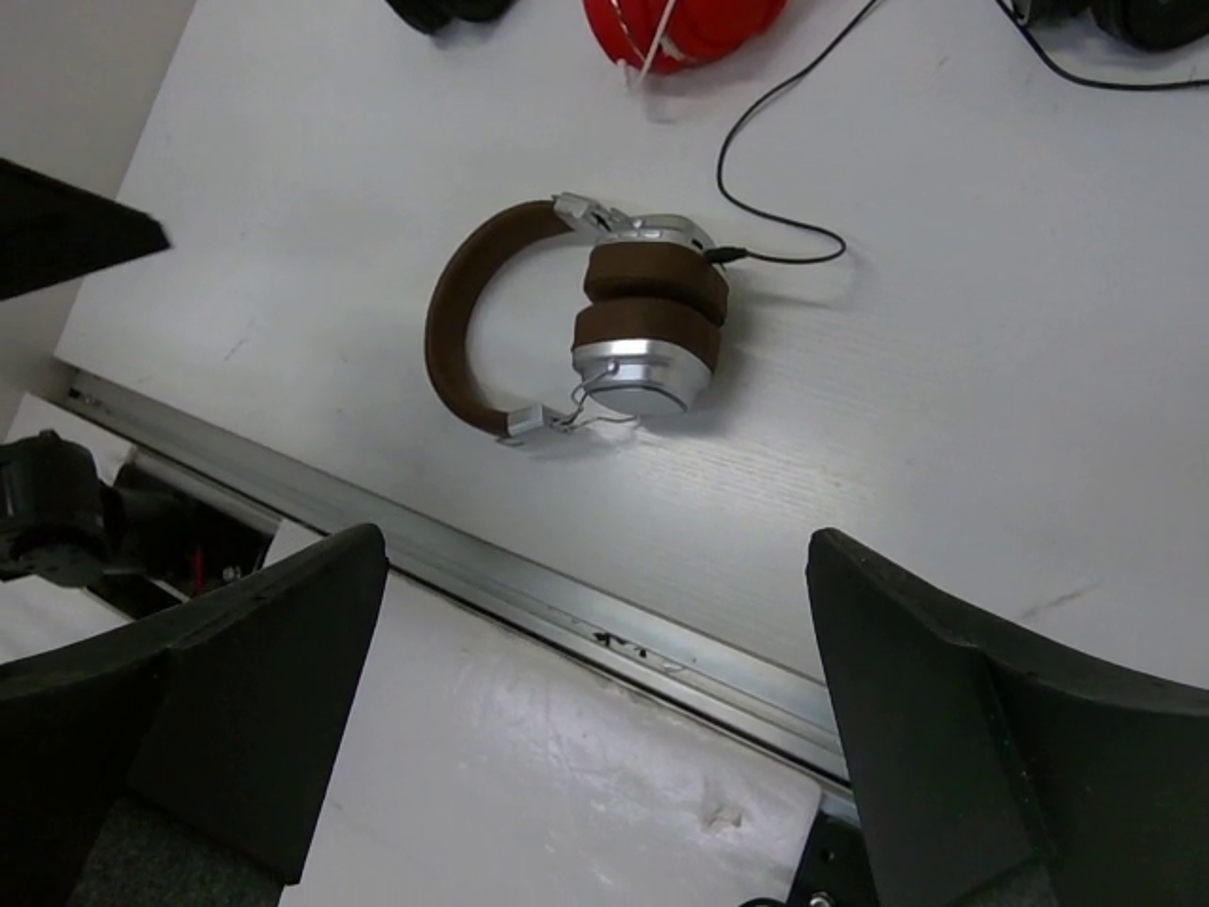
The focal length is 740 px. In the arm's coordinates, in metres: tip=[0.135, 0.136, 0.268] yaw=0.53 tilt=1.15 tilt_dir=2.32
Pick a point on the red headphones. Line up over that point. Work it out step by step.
Red headphones: at (707, 29)
Going straight down, the gripper lands at: (834, 592)
Error right in the picture ≈ -0.044 m
Error up in the picture ≈ 0.318 m
Picture right, in the arm's axes = (cos(yaw), sin(yaw)) = (cos(0.53), sin(0.53)) = (0.863, 0.506)
Picture up, in the arm's axes = (-sin(yaw), cos(yaw)) = (-0.506, 0.863)
Move = error right * picture right + error up * picture up = -0.044 * (0.863, 0.506) + 0.318 * (-0.506, 0.863) = (-0.199, 0.252) m
New position = tip + move = (0.135, 0.136) + (-0.199, 0.252) = (-0.064, 0.388) m
Length of the move = sqrt((-0.199)^2 + 0.252^2) = 0.321 m
Lined up to begin with (within 0.02 m)? 0.321 >= 0.02, so no
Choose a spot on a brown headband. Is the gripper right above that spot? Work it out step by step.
Brown headband: at (531, 222)
Going straight down, the gripper lands at: (834, 592)
Error right in the picture ≈ -0.174 m
Error up in the picture ≈ 0.237 m
Picture right, in the arm's axes = (cos(yaw), sin(yaw)) = (cos(0.53), sin(0.53)) = (0.863, 0.506)
Picture up, in the arm's axes = (-sin(yaw), cos(yaw)) = (-0.506, 0.863)
Move = error right * picture right + error up * picture up = -0.174 * (0.863, 0.506) + 0.237 * (-0.506, 0.863) = (-0.270, 0.116) m
New position = tip + move = (0.135, 0.136) + (-0.270, 0.116) = (-0.135, 0.252) m
Length of the move = sqrt((-0.270)^2 + 0.116^2) = 0.294 m
Lined up (within 0.02 m)? 0.294 >= 0.02, so no
